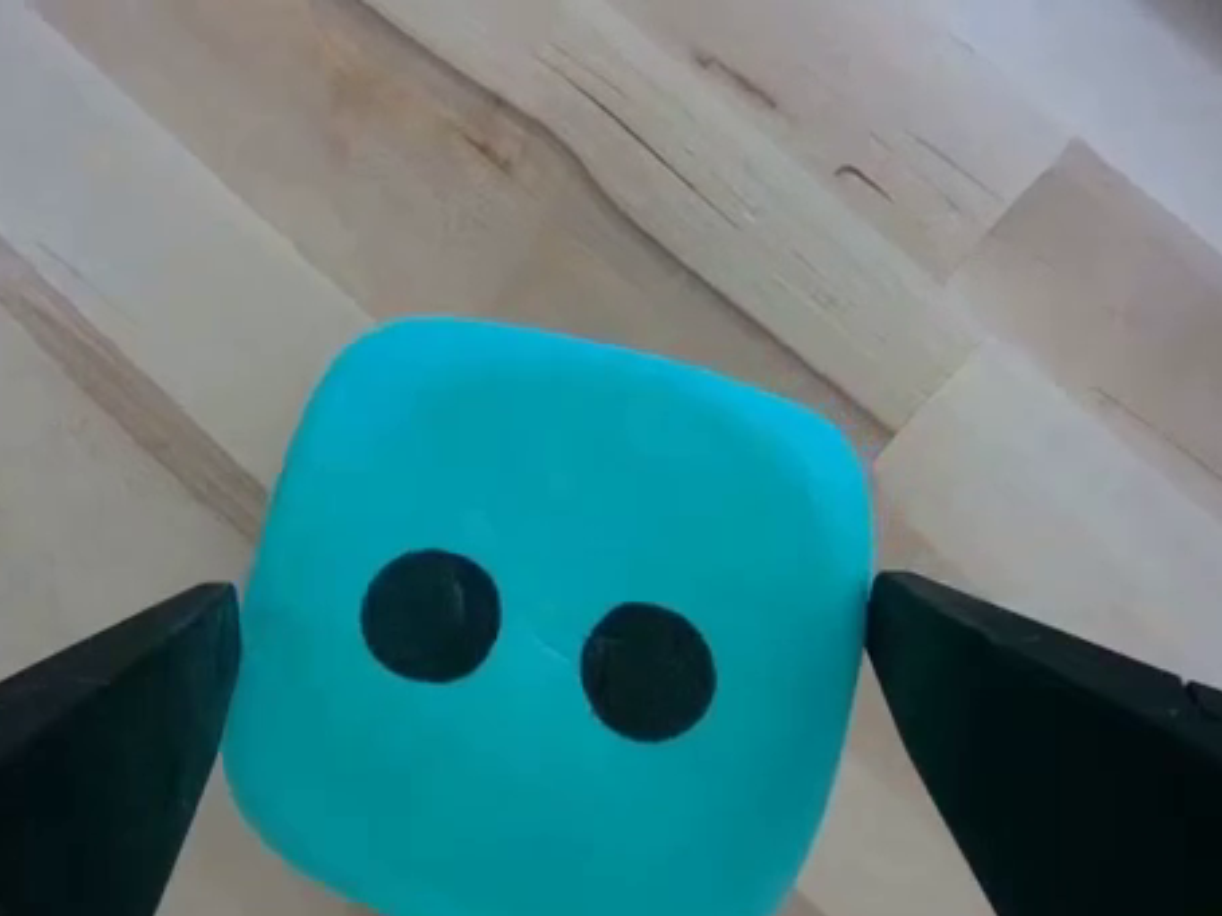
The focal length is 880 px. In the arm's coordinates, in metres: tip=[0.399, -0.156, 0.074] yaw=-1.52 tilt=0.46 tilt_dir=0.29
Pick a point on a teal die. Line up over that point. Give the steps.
Teal die: pixel (565, 565)
Where the gripper would land: (576, 626)
Error right in the picture ≈ -0.002 m
Error up in the picture ≈ 0.008 m
Picture right, in the arm's axes = (cos(yaw), sin(yaw)) = (cos(-1.52), sin(-1.52)) = (0.051, -0.999)
Picture up, in the arm's axes = (-sin(yaw), cos(yaw)) = (0.999, 0.051)
Move = error right * picture right + error up * picture up = -0.002 * (0.051, -0.999) + 0.008 * (0.999, 0.051) = (0.008, 0.002) m
New position = tip + move = (0.399, -0.156) + (0.008, 0.002) = (0.407, -0.154) m
Length of the move = sqrt(0.008^2 + 0.002^2) = 0.008 m
Lined up before moving (within 0.02 m)? 0.008 < 0.02, so yes
